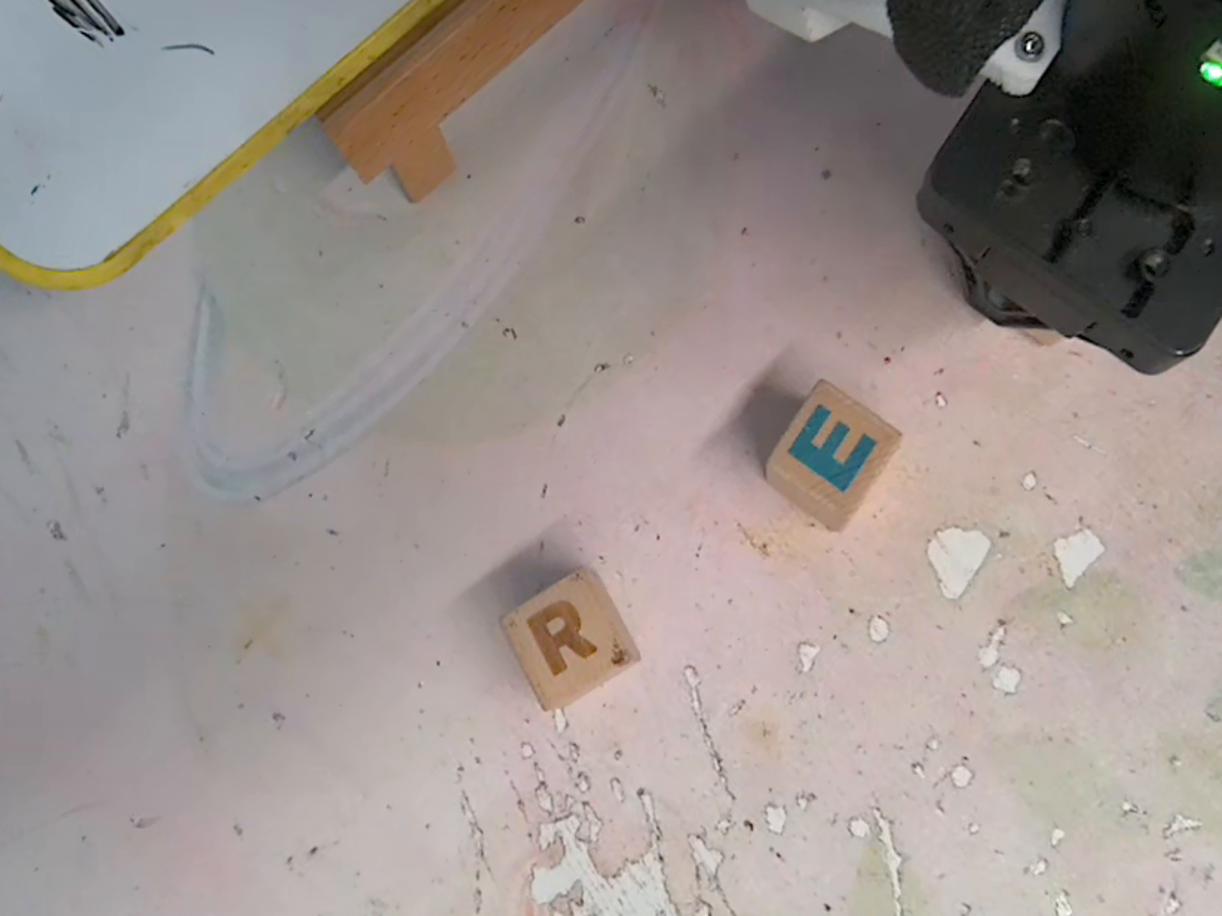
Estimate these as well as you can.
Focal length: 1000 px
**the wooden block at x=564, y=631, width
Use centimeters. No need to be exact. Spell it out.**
three centimetres

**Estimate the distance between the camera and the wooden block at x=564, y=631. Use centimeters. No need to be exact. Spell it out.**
twenty-nine centimetres

